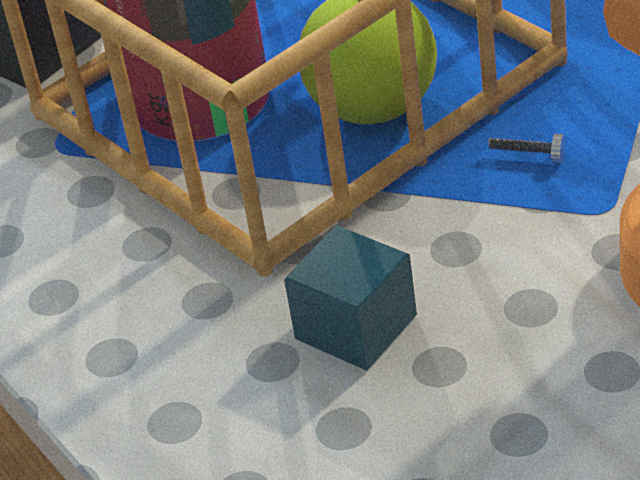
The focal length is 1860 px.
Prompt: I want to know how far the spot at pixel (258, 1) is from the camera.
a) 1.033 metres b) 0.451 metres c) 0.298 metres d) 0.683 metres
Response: a) 1.033 metres

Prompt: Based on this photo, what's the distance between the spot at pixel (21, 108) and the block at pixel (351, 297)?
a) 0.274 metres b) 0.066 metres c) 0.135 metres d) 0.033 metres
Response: a) 0.274 metres

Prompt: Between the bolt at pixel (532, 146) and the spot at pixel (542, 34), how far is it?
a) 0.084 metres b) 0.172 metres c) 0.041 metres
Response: a) 0.084 metres

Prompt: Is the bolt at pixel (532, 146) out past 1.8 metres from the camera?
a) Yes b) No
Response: b) No

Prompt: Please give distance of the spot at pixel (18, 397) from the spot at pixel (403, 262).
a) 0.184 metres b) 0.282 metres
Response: a) 0.184 metres

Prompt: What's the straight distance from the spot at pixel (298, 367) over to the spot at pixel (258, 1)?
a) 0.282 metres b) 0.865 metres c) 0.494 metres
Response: a) 0.282 metres

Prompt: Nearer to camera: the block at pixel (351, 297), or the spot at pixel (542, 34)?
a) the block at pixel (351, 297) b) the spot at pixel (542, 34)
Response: a) the block at pixel (351, 297)

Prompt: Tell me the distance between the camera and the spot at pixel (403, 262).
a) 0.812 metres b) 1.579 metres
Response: a) 0.812 metres

